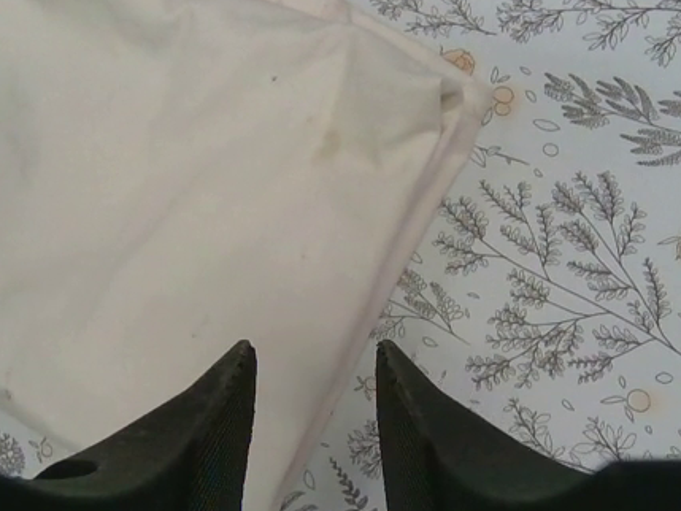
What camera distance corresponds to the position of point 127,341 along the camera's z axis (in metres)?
0.241

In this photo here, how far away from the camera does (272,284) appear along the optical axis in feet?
0.792

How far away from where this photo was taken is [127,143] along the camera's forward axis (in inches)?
10.77

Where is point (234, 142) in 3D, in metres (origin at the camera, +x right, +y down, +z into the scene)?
(-0.045, -0.048, 0.266)

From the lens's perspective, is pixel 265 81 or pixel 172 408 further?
pixel 265 81

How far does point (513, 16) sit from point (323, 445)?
208 millimetres

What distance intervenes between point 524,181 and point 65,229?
0.199 m

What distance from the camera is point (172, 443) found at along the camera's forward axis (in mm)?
84

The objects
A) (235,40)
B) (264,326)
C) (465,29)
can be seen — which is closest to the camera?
(264,326)

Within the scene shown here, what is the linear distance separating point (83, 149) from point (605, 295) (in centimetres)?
23.4

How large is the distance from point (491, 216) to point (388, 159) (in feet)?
0.185

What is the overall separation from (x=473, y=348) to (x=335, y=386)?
2.42 inches

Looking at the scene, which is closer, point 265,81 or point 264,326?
point 264,326

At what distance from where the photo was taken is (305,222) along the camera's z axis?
24.9 centimetres

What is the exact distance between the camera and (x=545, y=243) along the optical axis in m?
0.267

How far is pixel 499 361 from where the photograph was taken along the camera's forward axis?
0.261m

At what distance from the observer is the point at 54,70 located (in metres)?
0.281

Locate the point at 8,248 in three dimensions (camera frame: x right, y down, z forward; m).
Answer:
(-0.142, -0.003, 0.262)

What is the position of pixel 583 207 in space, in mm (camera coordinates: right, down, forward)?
(103, -20, 268)

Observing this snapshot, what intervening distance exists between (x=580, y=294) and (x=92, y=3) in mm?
245

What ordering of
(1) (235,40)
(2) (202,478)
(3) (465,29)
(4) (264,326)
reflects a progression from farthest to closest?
(3) (465,29) > (1) (235,40) > (4) (264,326) > (2) (202,478)

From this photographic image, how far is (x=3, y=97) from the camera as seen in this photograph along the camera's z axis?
0.930 feet
